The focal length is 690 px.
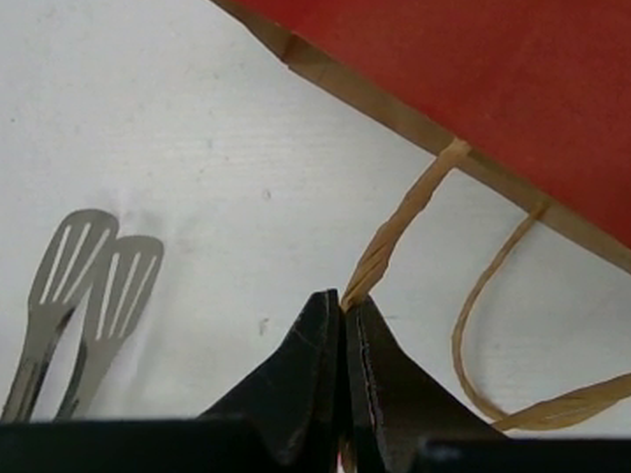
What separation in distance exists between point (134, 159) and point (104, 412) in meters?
0.138

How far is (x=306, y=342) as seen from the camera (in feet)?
0.361

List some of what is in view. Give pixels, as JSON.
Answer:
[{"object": "cord handle", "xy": [401, 227]}]

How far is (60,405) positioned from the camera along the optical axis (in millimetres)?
396

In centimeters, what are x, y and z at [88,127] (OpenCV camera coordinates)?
(-12.4, -6.0, 38.0)

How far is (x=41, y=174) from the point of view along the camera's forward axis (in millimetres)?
393

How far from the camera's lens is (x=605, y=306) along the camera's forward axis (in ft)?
0.961

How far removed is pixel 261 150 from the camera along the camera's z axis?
345 mm

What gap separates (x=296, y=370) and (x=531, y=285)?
0.227 m

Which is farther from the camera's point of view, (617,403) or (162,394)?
(162,394)

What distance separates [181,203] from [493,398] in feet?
0.594

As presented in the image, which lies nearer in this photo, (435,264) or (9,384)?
(435,264)

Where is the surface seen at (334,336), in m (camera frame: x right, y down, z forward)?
(0.003, 0.016, 0.115)

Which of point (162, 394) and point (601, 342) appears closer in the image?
point (601, 342)

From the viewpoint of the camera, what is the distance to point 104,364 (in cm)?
38.5

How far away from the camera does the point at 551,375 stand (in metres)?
0.303

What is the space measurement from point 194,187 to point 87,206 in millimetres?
67

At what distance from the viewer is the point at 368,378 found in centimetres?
9.6
